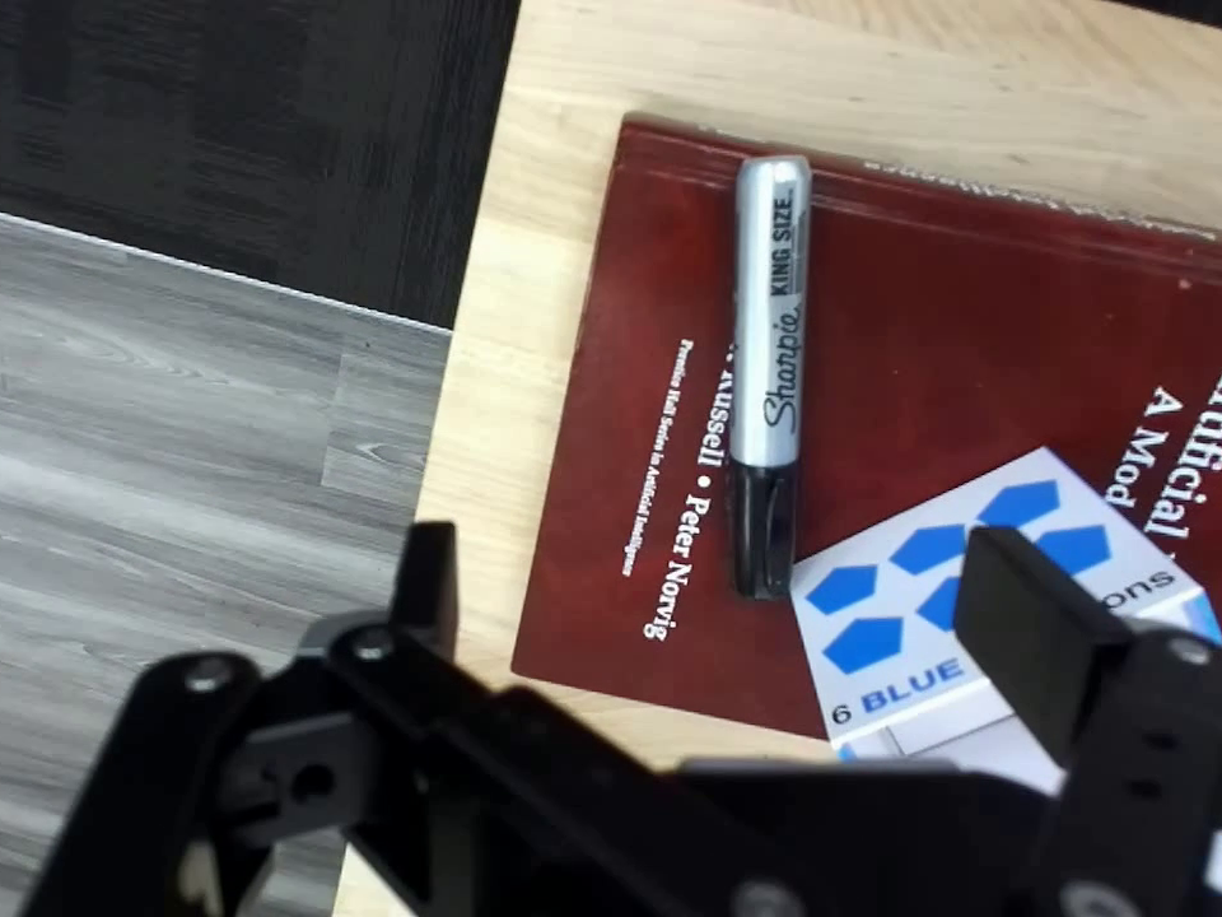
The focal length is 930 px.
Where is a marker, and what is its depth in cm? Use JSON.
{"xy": [777, 176], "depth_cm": 25.6}
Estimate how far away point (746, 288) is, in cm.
27.0
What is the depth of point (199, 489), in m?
1.364
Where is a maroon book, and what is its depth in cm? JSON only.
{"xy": [1031, 320], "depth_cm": 28.2}
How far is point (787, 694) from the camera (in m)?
0.340
